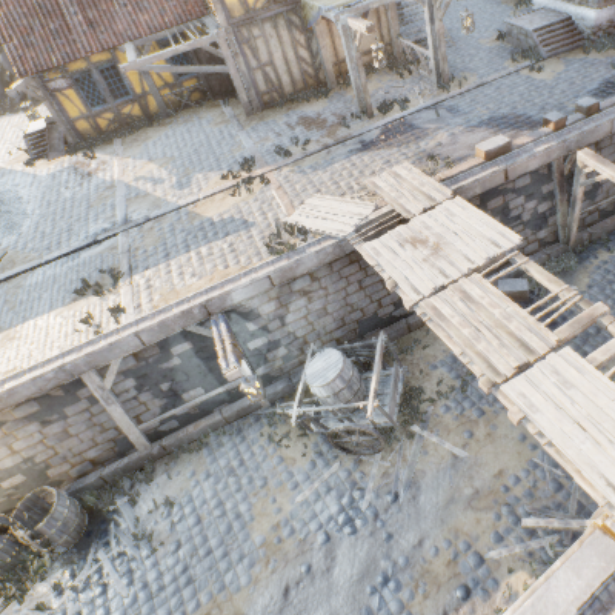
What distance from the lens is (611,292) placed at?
11536mm

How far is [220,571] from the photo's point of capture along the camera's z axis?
10.2 m

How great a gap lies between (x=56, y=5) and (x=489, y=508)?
1984 cm

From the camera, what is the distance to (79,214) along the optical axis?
49.4ft

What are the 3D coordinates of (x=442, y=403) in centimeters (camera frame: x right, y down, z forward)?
(306, 210, 1104)

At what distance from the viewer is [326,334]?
1210 cm

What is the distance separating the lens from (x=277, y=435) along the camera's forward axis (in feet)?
38.8

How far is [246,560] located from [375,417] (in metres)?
3.57

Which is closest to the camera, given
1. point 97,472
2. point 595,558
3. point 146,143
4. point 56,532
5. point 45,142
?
point 595,558

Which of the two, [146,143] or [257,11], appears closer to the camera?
[257,11]

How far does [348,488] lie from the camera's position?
34.4 ft

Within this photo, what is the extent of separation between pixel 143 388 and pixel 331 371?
13.9ft

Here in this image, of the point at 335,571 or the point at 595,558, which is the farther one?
the point at 335,571

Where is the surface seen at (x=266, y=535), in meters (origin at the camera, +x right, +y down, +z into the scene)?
(-0.71, 4.38, 10.40)

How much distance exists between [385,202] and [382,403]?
442 cm

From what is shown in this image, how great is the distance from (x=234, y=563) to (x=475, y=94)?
13.3 metres

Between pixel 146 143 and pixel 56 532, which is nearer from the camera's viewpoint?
pixel 56 532

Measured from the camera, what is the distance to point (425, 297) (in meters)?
8.52

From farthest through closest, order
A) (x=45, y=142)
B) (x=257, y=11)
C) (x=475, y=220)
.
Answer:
(x=45, y=142), (x=257, y=11), (x=475, y=220)

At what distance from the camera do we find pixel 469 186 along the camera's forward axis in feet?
35.4

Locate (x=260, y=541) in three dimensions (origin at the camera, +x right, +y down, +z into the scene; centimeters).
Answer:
(-82, 447, 1036)

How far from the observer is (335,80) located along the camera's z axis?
1658 centimetres

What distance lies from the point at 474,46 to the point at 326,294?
1157cm
